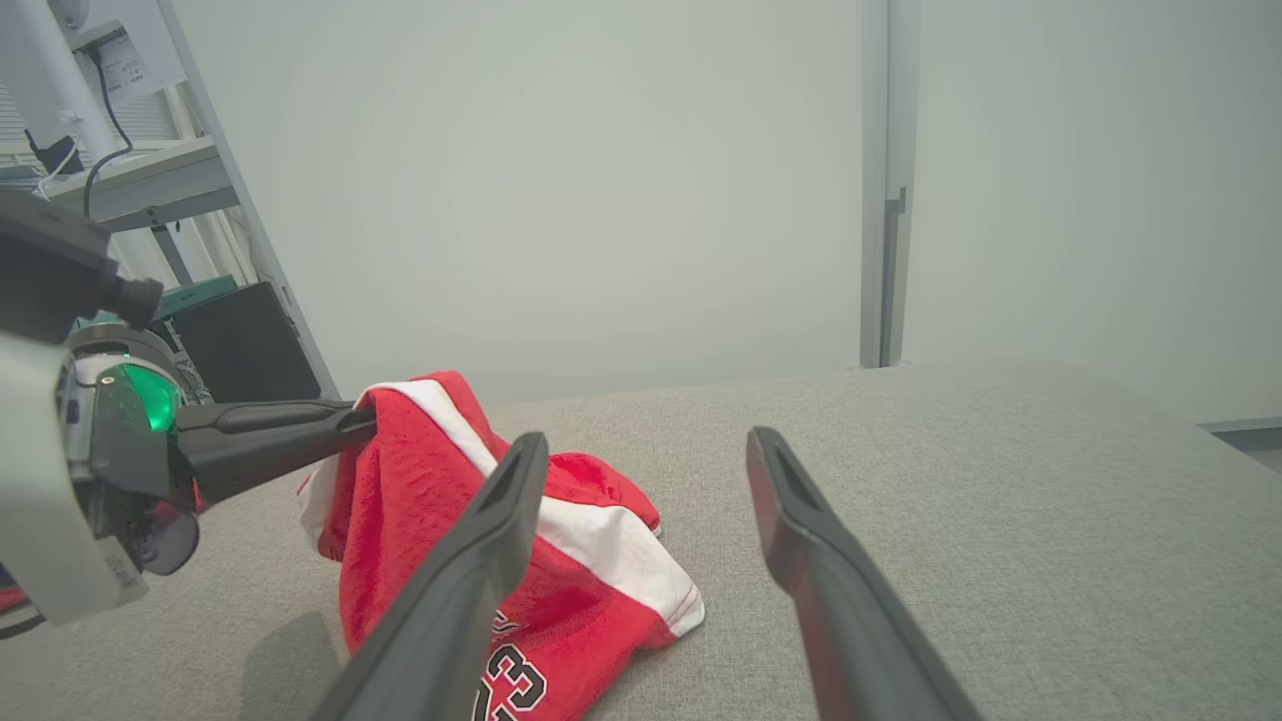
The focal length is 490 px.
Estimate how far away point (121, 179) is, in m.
0.81
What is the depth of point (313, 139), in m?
0.72
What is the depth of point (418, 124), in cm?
69.8
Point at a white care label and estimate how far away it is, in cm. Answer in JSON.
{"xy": [131, 83], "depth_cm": 87.9}
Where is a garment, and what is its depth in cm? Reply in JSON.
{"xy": [607, 602], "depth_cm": 23.2}
